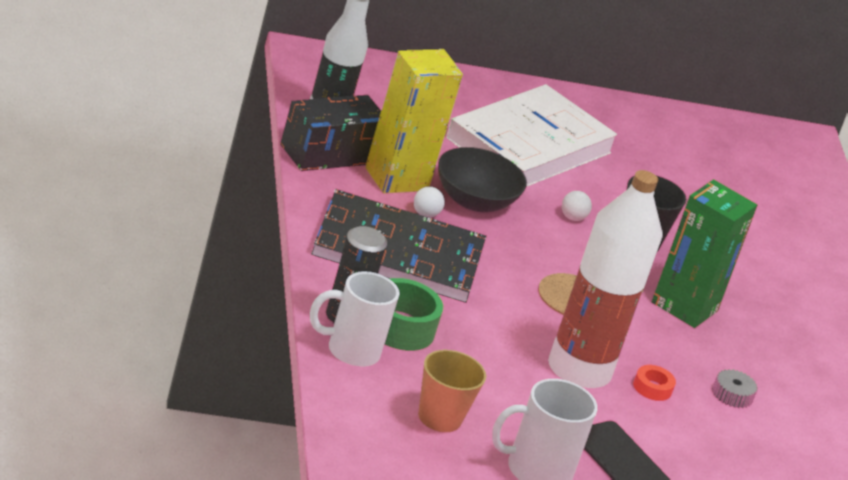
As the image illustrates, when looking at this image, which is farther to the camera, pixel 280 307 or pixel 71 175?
pixel 71 175

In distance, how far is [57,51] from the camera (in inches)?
225.27

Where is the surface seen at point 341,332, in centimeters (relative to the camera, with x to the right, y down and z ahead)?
(-10.6, 11.9, 384.7)

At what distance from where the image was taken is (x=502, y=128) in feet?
14.346

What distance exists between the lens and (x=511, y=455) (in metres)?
3.763

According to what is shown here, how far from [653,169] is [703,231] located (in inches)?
15.84

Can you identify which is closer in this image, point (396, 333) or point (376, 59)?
point (396, 333)

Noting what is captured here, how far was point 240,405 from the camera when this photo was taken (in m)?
4.911

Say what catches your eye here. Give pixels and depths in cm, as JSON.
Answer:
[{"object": "mug", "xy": [549, 431], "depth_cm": 369.6}, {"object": "ball", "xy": [576, 205], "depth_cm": 425.1}]

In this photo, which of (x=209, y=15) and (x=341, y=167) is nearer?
(x=341, y=167)

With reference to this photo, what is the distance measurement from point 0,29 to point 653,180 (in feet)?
7.358

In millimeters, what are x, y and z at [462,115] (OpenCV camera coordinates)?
(56, -182, 4375)

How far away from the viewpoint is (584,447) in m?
3.832

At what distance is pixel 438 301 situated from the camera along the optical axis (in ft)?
12.934

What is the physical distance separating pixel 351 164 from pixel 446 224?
0.184 metres

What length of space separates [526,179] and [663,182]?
0.197 m

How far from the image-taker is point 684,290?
4114 mm

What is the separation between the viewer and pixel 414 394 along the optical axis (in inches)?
151.29
